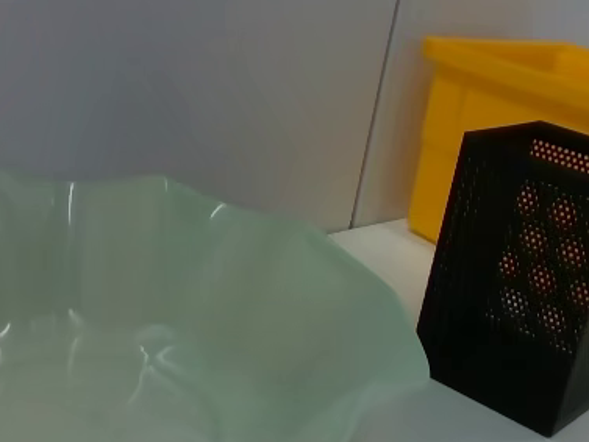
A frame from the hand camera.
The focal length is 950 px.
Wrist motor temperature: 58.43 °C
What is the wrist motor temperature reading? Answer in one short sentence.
The wrist motor temperature is 58.43 °C.
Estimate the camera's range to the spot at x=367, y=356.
35.1cm
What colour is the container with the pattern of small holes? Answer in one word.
Black
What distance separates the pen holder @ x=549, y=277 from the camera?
37.7cm
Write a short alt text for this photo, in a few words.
Wavy-edged translucent object beside two containers
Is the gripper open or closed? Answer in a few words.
Can't tell, no gripper clearly visible
